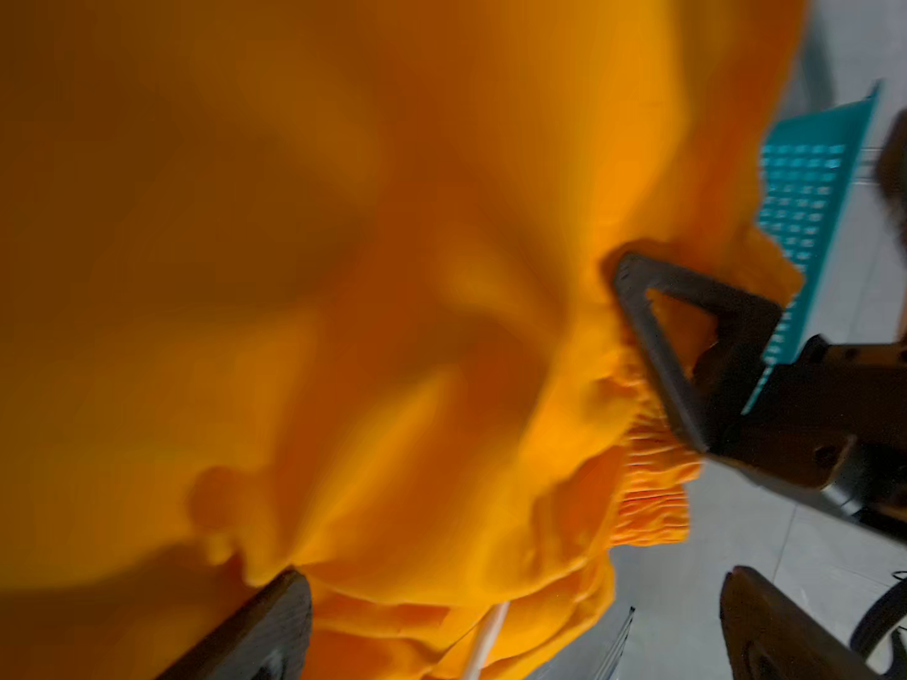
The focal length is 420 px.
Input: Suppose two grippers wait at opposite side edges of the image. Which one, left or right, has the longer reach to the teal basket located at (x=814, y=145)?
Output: Left
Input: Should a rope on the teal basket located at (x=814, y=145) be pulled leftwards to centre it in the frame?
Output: Yes
